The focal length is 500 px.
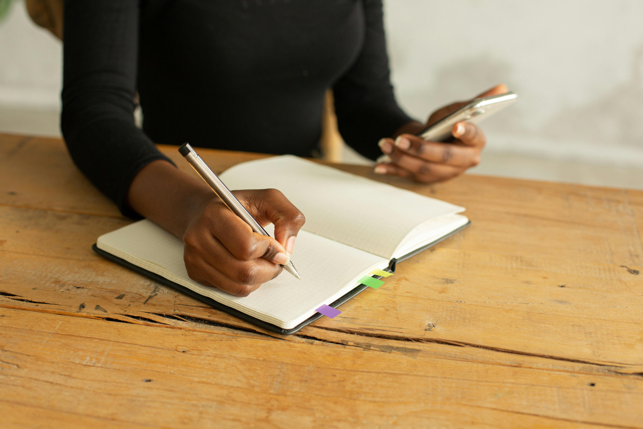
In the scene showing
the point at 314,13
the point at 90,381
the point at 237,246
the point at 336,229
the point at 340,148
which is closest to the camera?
the point at 90,381

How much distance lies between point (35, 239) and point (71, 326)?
8.9 inches

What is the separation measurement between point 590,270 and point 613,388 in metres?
0.23

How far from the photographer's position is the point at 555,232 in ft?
2.44

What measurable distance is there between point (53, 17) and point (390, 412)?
1051mm

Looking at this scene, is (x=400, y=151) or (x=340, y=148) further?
(x=340, y=148)

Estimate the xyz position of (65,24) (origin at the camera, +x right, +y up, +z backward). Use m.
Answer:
(-0.42, 0.31, -0.83)

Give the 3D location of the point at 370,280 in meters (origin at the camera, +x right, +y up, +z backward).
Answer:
(0.05, -0.07, -0.56)

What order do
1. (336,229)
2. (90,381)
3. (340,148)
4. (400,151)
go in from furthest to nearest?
(340,148)
(400,151)
(336,229)
(90,381)

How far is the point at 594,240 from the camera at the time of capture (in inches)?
28.5

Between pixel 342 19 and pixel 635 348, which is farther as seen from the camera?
pixel 342 19

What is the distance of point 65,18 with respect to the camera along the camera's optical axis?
2.71 ft

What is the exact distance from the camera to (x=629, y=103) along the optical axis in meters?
2.79

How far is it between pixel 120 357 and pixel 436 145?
0.59m

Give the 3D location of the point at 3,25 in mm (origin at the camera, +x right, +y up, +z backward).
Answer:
(-1965, 1169, -3092)

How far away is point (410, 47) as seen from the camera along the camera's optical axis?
113 inches

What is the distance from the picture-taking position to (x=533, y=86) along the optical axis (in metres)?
2.82

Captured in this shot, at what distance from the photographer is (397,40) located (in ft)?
9.37

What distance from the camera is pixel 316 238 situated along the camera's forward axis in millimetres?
651

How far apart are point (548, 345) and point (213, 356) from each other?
1.05 feet

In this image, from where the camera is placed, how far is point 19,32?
10.2ft

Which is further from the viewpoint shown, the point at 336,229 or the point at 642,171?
the point at 642,171

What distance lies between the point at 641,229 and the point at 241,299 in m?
0.63
